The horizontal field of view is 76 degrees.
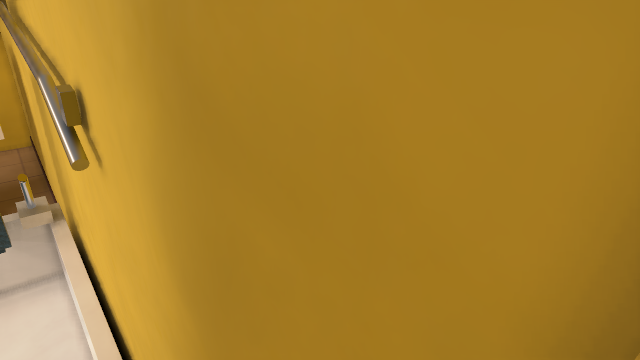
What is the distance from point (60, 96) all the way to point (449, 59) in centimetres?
94.7

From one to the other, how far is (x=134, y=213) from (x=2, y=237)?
5.278 ft

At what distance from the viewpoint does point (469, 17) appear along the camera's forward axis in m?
0.15

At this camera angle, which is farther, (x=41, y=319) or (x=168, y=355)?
(x=41, y=319)

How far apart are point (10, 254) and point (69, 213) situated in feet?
1.10

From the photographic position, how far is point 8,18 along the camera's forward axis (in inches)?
60.53

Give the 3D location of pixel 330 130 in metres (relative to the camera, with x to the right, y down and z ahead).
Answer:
(0.006, -0.028, 0.232)

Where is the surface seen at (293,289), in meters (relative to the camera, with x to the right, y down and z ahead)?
(-0.021, 0.085, 0.318)

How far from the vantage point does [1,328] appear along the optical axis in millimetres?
1992

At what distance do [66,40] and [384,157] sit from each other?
924 mm

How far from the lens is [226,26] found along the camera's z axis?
0.30 metres

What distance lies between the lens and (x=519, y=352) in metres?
0.17

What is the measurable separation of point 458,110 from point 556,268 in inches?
2.71

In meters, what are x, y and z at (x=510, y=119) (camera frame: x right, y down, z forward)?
(0.069, -0.022, 0.147)

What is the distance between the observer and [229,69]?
31.1cm

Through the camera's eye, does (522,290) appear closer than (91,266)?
Yes

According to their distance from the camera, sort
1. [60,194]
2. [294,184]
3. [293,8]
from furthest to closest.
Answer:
[60,194]
[294,184]
[293,8]

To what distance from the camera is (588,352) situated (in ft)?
0.48

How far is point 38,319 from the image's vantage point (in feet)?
6.74

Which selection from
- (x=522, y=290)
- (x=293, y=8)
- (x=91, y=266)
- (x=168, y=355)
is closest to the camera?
(x=522, y=290)

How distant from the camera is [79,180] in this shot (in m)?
1.37

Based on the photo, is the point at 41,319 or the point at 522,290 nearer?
the point at 522,290

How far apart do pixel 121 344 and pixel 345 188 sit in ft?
5.89
